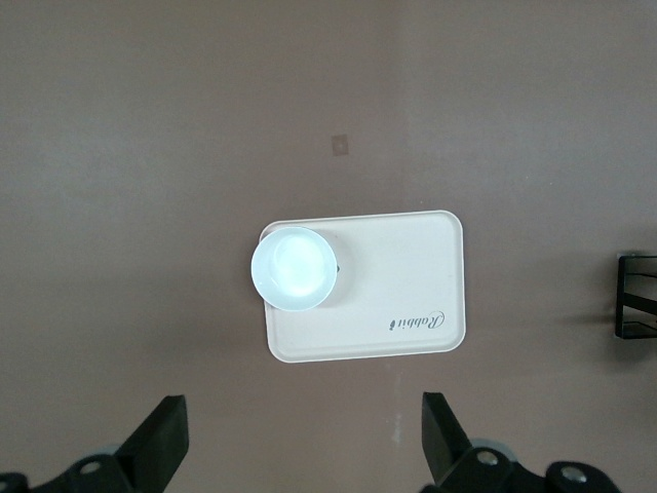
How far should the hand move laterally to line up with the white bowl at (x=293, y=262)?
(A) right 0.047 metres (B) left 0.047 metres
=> (B) left 0.047 metres
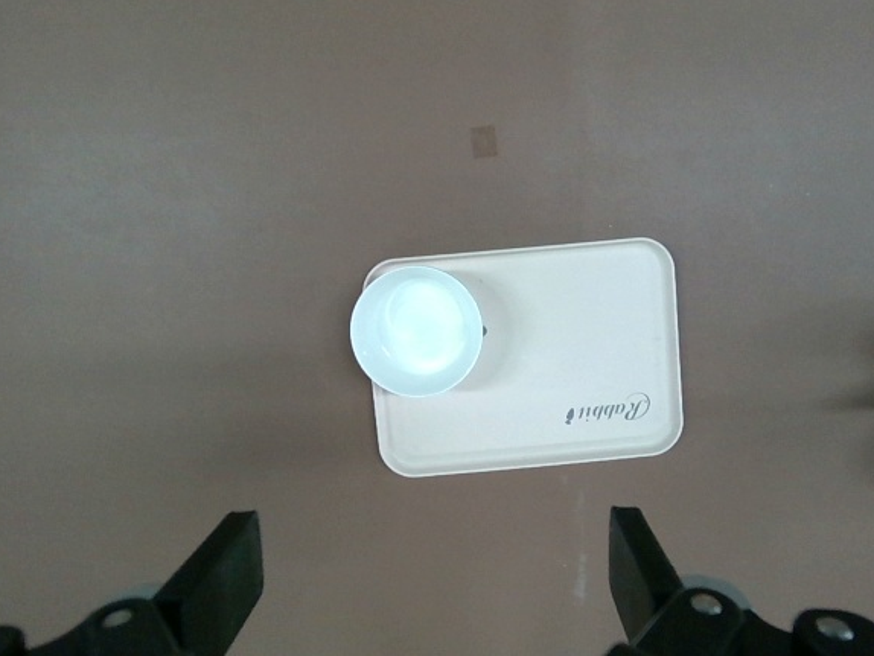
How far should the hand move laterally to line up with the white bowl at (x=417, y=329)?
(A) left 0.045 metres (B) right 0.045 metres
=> (A) left 0.045 metres
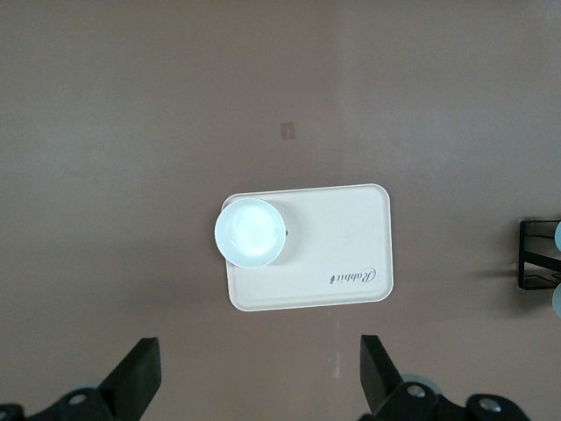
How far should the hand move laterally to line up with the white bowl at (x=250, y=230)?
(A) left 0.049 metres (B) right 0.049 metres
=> (A) left 0.049 metres
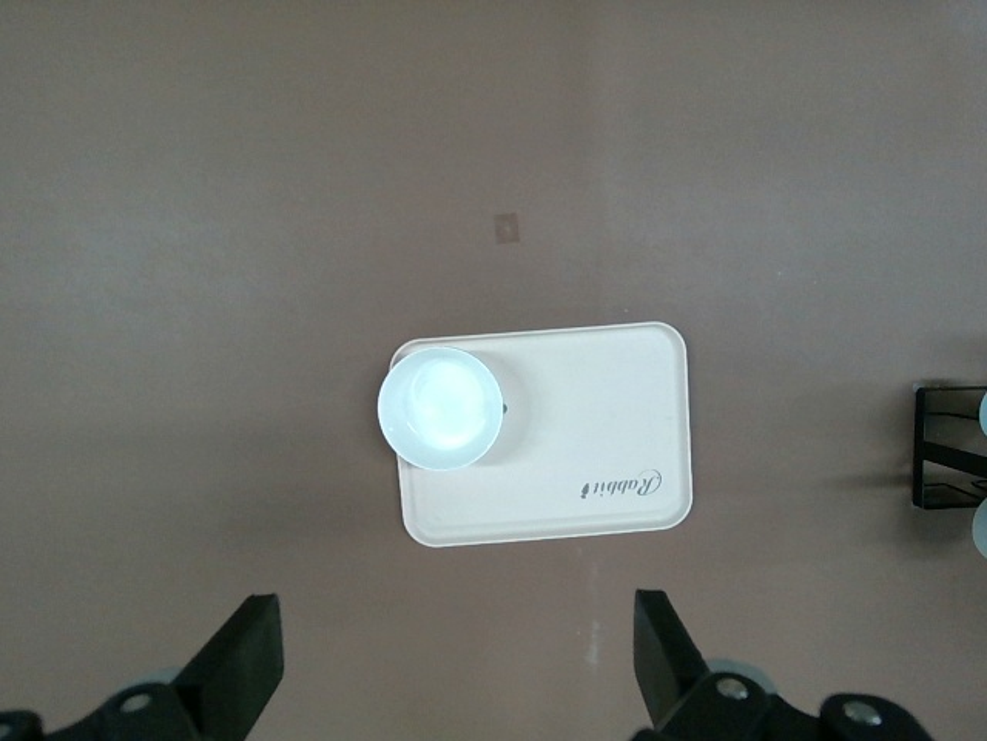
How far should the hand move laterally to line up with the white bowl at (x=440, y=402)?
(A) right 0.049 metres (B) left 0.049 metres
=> (B) left 0.049 metres
